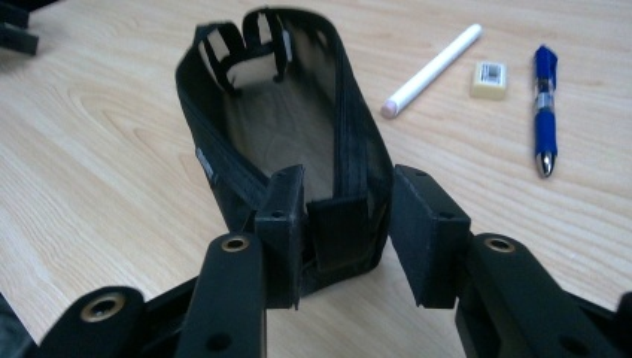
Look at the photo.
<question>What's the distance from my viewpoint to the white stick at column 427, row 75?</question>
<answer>256 millimeters</answer>
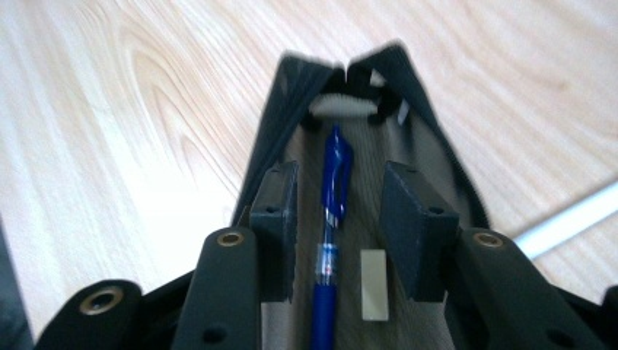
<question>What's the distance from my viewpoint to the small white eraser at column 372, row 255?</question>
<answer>173 millimeters</answer>
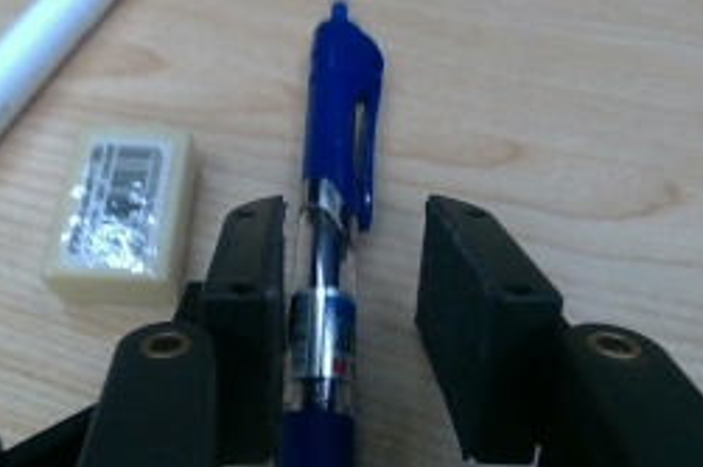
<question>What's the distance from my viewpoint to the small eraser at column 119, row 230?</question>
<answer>107 millimeters</answer>
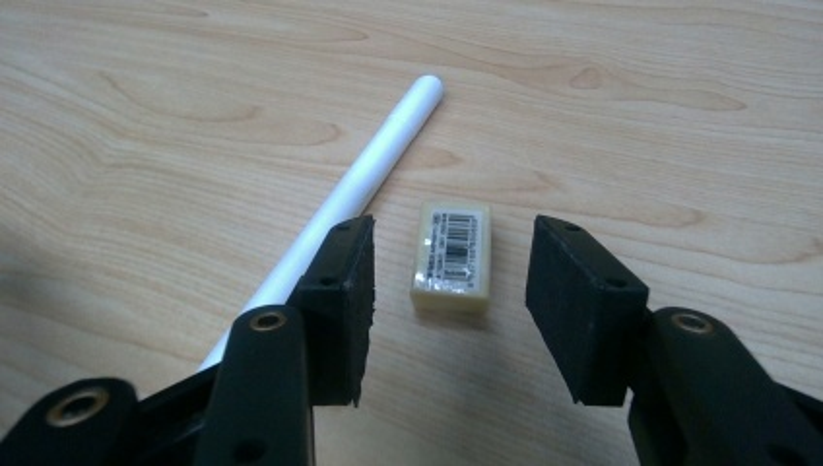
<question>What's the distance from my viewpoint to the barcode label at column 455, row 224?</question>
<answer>130 millimeters</answer>
